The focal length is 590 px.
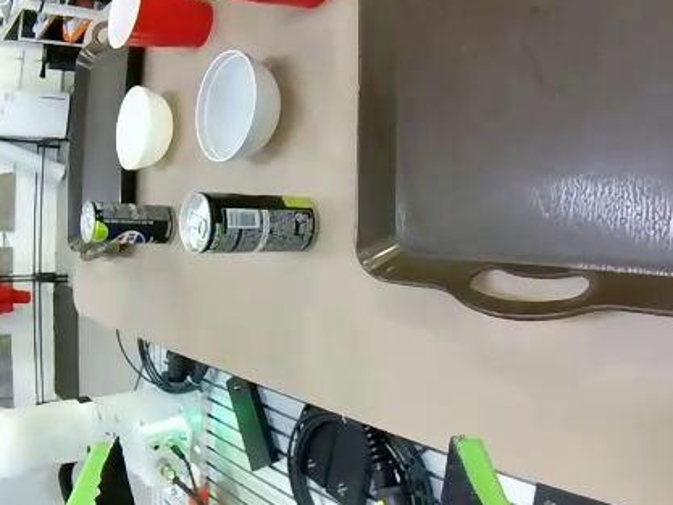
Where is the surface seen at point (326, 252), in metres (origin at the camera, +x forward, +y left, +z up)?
(0.520, 0.008, 0.000)

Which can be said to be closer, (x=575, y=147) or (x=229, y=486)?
(x=575, y=147)

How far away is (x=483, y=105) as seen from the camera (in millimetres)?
395

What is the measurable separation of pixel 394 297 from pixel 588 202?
0.178m

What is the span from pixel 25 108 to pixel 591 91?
14.113 feet

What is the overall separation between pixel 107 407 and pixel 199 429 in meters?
0.170

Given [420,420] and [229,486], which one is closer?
[420,420]

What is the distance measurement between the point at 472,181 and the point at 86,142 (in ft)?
2.544

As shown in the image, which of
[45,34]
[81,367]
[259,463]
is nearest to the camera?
[259,463]

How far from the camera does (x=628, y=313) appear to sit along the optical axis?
32.0 centimetres

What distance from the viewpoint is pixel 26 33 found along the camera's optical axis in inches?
127.63

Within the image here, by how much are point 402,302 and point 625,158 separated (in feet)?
0.672

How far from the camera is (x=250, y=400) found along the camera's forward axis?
84.8 cm

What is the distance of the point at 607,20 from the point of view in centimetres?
32.1

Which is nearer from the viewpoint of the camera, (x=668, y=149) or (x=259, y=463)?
(x=668, y=149)

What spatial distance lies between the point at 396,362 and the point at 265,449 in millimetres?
439

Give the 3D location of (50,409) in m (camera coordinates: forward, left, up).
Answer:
(0.890, 0.484, -0.264)

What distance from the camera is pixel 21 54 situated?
3.758 metres

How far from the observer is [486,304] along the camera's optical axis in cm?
35.8

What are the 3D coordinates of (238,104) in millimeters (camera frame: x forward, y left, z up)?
(617, 105, 162)

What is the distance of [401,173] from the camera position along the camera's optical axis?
0.453 m

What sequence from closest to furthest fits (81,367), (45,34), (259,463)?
(259,463) → (45,34) → (81,367)

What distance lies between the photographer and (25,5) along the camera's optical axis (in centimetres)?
255.8
